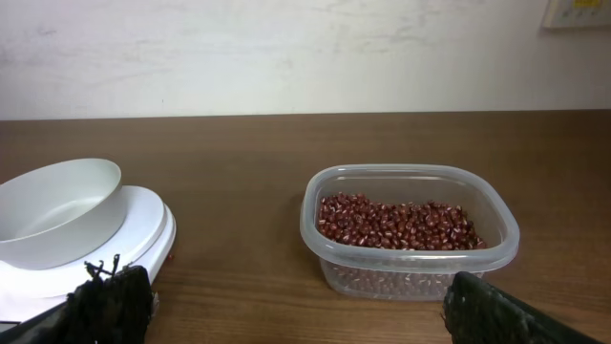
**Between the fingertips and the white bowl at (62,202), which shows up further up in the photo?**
The white bowl at (62,202)

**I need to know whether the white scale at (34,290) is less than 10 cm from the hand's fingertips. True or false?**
False

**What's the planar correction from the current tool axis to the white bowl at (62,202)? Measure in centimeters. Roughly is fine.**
25 cm to the left; 9 cm down

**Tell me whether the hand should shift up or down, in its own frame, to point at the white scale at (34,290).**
Down

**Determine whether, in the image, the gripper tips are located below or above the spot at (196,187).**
Below

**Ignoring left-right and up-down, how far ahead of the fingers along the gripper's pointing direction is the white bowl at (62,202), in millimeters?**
About 207 mm

